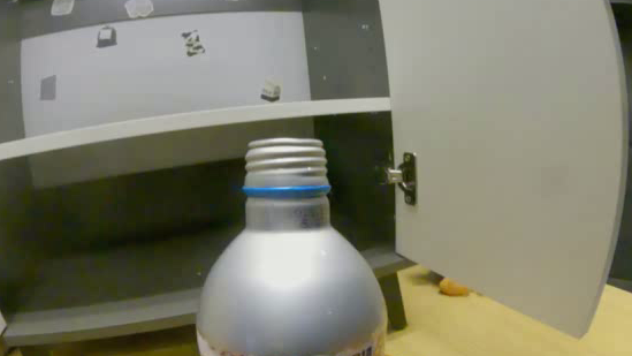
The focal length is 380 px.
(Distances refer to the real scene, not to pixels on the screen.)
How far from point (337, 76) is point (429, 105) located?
0.237 metres

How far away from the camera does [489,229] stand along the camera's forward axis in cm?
27.3

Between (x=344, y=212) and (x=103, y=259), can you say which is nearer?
(x=103, y=259)

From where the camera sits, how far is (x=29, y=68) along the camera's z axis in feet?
1.402

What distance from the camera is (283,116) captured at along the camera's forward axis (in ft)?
1.058

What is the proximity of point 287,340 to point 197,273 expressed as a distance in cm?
31.6

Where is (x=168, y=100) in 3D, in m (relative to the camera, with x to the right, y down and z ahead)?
(-0.231, -0.141, 0.538)

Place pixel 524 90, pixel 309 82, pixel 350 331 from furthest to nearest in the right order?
pixel 309 82 > pixel 524 90 > pixel 350 331

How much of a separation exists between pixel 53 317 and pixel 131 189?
26.8 centimetres

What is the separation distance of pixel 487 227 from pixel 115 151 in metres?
0.485

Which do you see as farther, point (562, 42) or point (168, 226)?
point (168, 226)

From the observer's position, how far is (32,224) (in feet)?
1.335

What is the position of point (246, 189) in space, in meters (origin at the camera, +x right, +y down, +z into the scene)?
(-0.020, 0.004, 0.107)

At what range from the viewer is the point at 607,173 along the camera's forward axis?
0.179 metres

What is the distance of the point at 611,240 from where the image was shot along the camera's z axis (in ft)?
0.583

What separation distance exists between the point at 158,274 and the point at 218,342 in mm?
323

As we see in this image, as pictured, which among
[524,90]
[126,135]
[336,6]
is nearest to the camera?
[524,90]

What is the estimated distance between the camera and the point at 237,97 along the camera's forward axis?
1.919 feet

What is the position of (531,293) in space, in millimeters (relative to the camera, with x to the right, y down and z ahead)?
(166, 96, 234)

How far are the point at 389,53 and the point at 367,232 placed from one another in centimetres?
24.1

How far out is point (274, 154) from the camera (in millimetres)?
105

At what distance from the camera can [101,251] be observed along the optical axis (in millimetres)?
435

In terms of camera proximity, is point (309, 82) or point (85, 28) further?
point (309, 82)
